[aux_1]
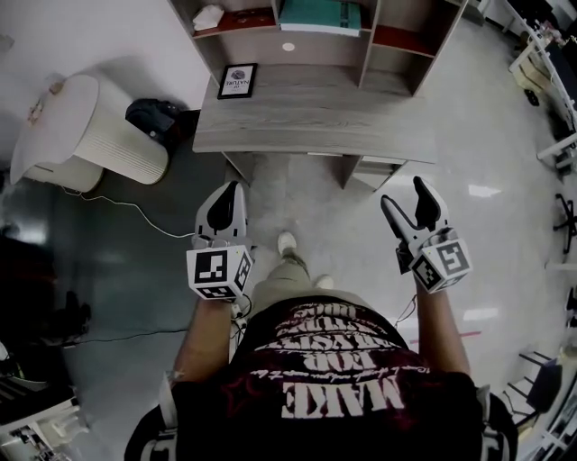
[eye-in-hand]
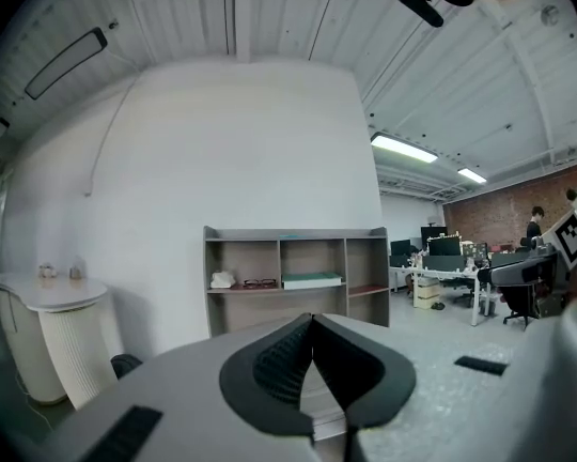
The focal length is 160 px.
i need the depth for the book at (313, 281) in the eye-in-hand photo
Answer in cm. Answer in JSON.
{"estimate_cm": 61.9}
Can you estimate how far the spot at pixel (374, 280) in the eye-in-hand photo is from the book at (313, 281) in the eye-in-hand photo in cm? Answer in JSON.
{"estimate_cm": 44.4}
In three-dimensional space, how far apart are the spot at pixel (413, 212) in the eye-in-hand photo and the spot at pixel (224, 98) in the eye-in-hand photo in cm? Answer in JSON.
{"estimate_cm": 478.7}
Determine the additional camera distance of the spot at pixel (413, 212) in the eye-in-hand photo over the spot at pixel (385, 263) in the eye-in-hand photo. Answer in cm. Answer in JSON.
{"estimate_cm": 295.5}
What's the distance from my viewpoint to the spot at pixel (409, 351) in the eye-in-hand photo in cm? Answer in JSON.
{"estimate_cm": 4.4}
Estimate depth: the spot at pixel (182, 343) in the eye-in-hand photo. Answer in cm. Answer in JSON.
{"estimate_cm": 66.0}
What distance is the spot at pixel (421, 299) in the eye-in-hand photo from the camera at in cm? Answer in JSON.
{"estimate_cm": 216.8}
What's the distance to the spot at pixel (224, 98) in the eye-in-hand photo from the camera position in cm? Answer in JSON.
{"estimate_cm": 87.3}
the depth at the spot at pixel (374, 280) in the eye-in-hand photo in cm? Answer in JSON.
{"estimate_cm": 81.8}
